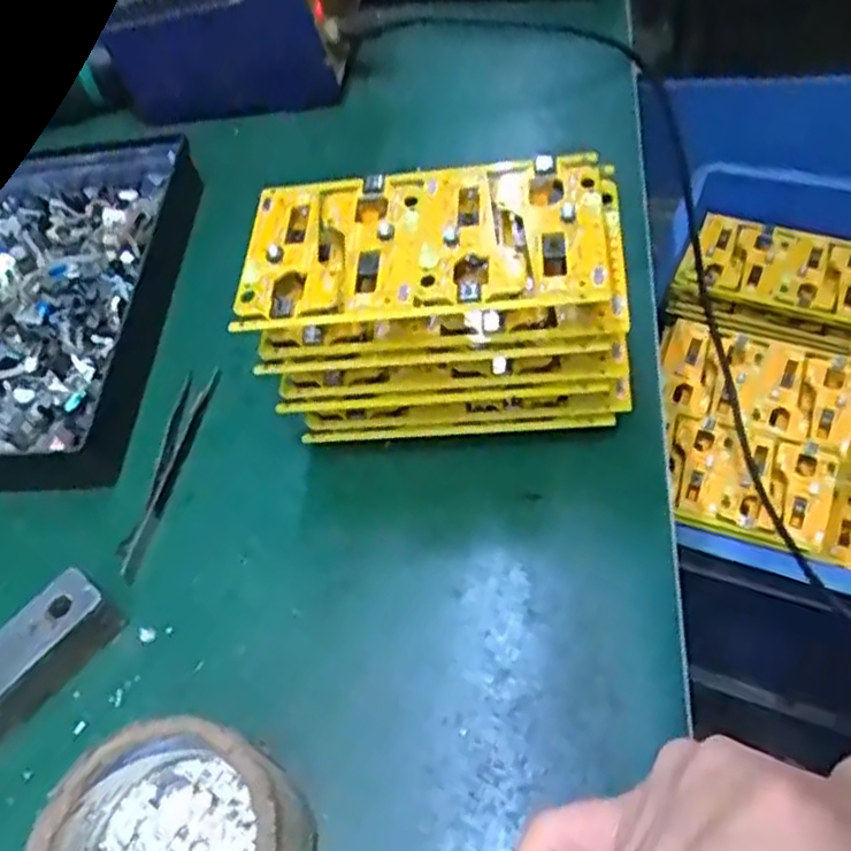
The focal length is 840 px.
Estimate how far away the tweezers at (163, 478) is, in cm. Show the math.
Opposite edges: (215, 370), (127, 584)
True span parallel to the image plane ≈ 11.3 cm
Apparent span = √((215 - 127)² + (584 - 370)²) = 231 px
Distance from the camera = focal length × true span / apparent span = 840 × 11.3 / 231 = 41.1 cm
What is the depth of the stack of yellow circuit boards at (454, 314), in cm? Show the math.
Opposite edges: (234, 297), (629, 299)
True span parallel to the image plane ≈ 17.1 cm
Apparent span = √((629 - 234)² + (299 - 297)²) = 395 px
Distance from the camera = focal length × true span / apparent span = 840 × 17.1 / 395 = 36.4 cm
